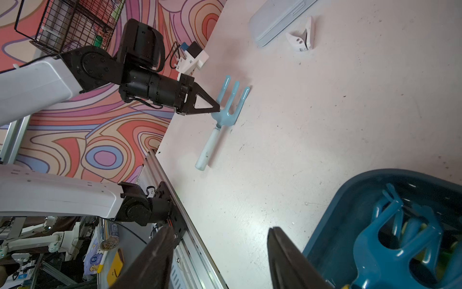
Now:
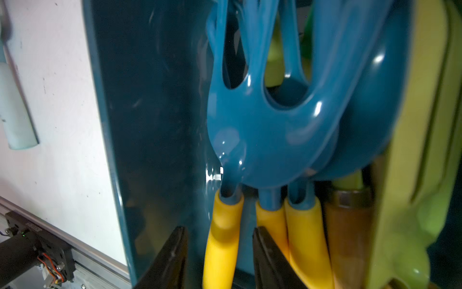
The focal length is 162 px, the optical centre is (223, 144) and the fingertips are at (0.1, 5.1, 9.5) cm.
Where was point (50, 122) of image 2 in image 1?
[230, 163]
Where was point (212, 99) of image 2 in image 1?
[363, 237]
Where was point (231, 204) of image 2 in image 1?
out of view
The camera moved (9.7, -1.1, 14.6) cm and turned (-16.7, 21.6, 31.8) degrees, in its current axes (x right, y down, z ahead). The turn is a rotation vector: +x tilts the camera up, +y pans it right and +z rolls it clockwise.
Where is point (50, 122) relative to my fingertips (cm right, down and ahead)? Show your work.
Same point in image 1: (230, 163)
Lens distortion: small
With the camera's turn undone = (230, 163) rotated by (16.7, -21.6, -31.8) degrees = (166, 128)
Shift in x = 166 − 50 = 116 px
Pixels from centre = 166 − 223 = -57 px
Depth = (focal length × move right − pixels from centre × move ahead) ÷ shift = (162 × 9.7 − (-57) × 14.6) ÷ 116 = (1571.4 − (-832.2)) ÷ 116 = 2403.6 ÷ 116 = 20.7 cm
Right of the camera ≈ -22.2 cm
Down from the camera ≈ -2.5 cm
From the fingertips = (right, down, depth) − fingertips = (-22.2, -2.5, 20.7) − (0.1, 5.1, 9.5) = (-22.3, -7.6, 11.2) cm
Between the fingers? no
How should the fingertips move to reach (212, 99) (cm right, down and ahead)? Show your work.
Same point in image 1: (363, 237)
Lens distortion: small
With the camera's turn undone = (363, 237) rotated by (16.7, -21.6, -31.8) degrees = (286, 122)
Shift in x = 286 − 212 = 74 px
Pixels from centre = 286 − 223 = 63 px
Depth = (focal length × move right − pixels from centre × move ahead) ÷ shift = (162 × 9.7 − 63 × 14.6) ÷ 74 = (1571.4 − 919.8) ÷ 74 = 651.6 ÷ 74 = 8.8 cm
Right of the camera = (x − centre x) × depth ÷ focal length = (212 − 223) × 8.8 ÷ 162 = -0.6 cm
Down from the camera = (y − centre y) × depth ÷ focal length = (99 − 144) × 8.8 ÷ 162 = -2.4 cm
From the fingertips = (right, down, depth) − fingertips = (-0.6, -2.4, 8.8) − (0.1, 5.1, 9.5) = (-0.7, -7.5, -0.7) cm
Between the fingers? no
